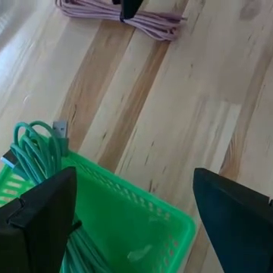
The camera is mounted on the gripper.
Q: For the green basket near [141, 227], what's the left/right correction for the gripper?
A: Looks like 1.6 cm right.
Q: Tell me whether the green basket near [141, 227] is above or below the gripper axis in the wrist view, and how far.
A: Go 9.0 cm down.
